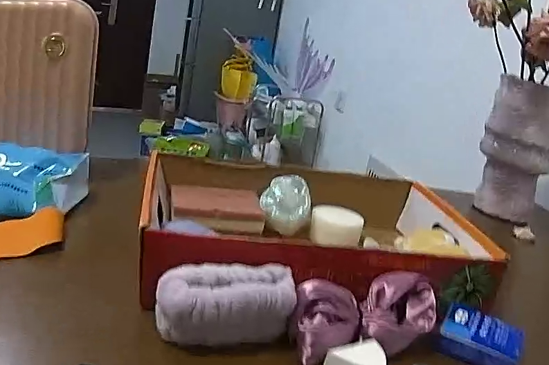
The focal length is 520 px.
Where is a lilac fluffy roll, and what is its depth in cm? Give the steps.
Location: (225, 302)
Edge pixels: (155, 305), (294, 305)
Apparent size = 294 - 155 = 139 px
Actual size ~ 9.8 cm
Depth = focal length * actual size / apparent size = 520 * 9.8 / 139 = 36.7 cm
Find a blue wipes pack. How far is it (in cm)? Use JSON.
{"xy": [17, 181], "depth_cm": 50.3}
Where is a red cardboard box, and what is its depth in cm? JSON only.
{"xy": [325, 254], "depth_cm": 39.7}
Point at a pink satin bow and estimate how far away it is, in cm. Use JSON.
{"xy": [363, 316], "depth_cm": 38.8}
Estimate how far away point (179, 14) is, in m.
4.429
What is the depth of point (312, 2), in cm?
244.8
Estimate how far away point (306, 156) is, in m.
2.314
